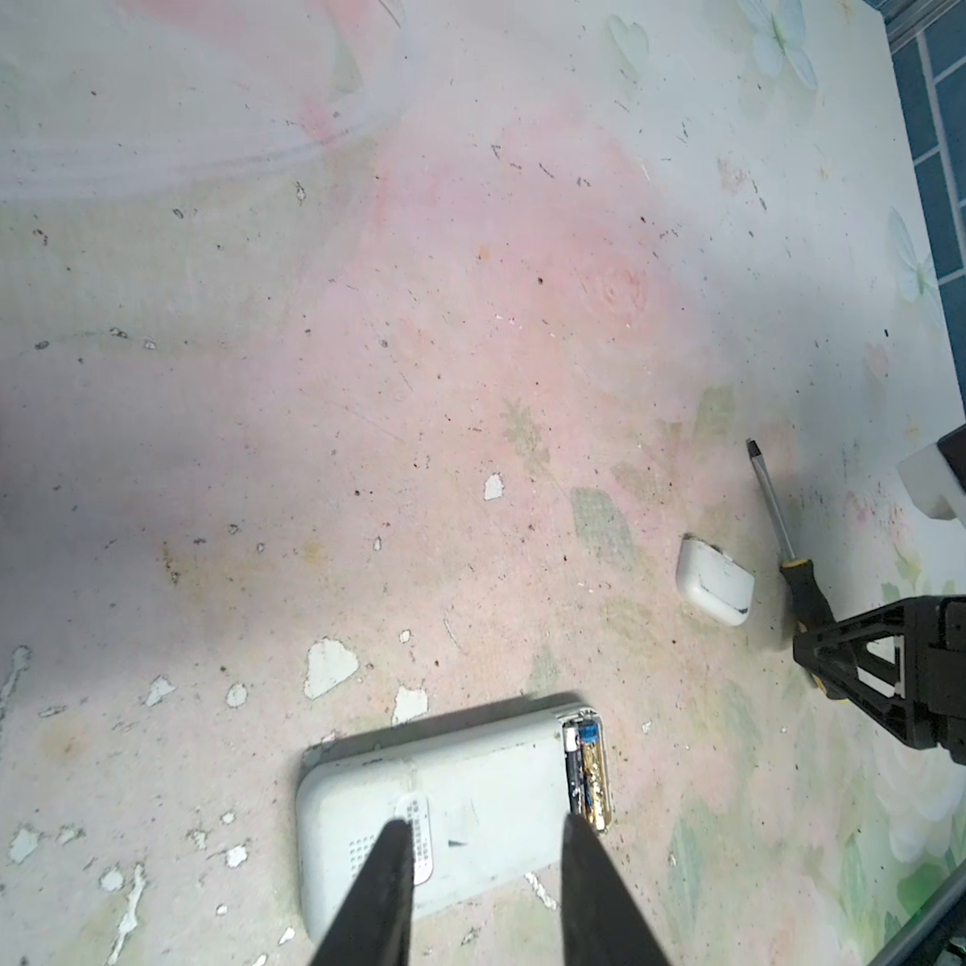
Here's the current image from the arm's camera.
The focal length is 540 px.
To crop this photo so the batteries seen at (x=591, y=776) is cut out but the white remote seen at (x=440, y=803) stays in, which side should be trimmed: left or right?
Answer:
Right.
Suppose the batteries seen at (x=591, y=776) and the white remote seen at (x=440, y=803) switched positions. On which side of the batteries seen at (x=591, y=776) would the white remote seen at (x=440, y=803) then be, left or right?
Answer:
Right.
